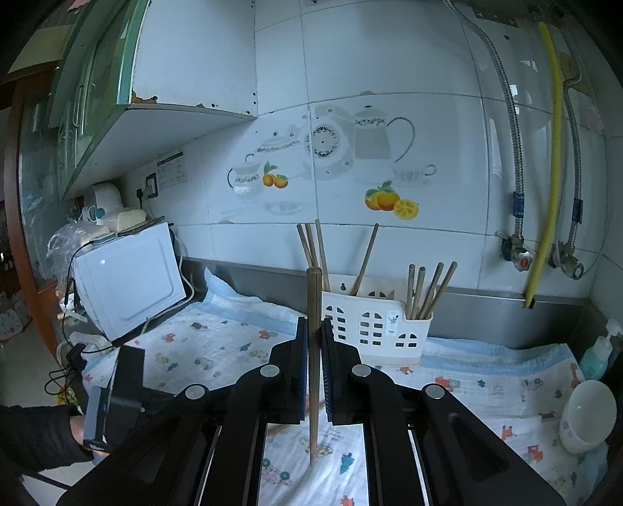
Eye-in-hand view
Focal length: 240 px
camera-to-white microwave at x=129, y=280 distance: 49 centimetres
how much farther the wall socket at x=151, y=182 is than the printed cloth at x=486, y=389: 41 centimetres
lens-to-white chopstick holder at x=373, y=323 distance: 36 centimetres
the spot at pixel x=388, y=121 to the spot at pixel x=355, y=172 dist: 12 centimetres
